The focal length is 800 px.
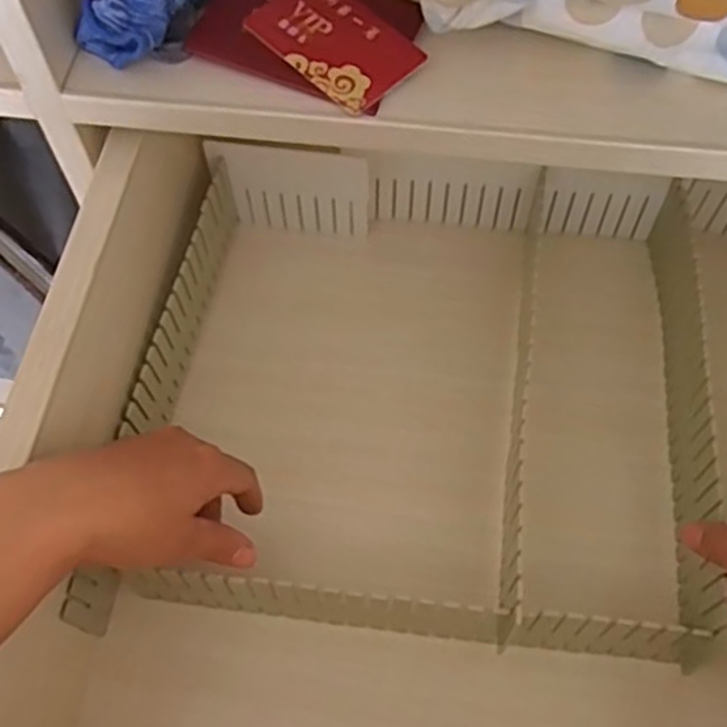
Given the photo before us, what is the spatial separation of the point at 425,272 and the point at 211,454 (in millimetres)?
261

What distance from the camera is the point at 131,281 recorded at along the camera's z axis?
1.488ft

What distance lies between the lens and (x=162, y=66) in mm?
411

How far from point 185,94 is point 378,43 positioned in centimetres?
10.3

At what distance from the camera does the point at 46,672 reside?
0.45 metres

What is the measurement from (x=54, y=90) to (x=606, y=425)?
0.40 metres

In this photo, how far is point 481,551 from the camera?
1.602 ft

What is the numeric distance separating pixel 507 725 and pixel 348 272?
1.065ft

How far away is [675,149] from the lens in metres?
0.39

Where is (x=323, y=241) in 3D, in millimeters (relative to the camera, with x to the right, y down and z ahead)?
(-30, -93, 605)

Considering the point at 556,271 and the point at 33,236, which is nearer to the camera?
the point at 33,236

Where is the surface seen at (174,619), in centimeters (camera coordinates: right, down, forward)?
(-11.8, 15.9, 50.2)

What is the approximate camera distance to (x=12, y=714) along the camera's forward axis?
0.43m

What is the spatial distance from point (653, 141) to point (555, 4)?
0.265 feet

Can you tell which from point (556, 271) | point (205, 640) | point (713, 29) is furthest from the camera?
point (556, 271)

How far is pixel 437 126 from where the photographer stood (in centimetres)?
39.1

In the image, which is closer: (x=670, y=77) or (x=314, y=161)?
(x=670, y=77)

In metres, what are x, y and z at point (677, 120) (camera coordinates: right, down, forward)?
(0.154, -0.119, 0.394)

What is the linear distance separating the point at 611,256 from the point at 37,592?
448 mm

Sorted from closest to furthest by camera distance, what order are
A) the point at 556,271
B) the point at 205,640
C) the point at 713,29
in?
the point at 713,29, the point at 205,640, the point at 556,271

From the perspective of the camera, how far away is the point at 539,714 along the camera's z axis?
51.7 cm

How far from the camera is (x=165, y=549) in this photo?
0.36 meters

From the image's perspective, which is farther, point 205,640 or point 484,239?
point 484,239
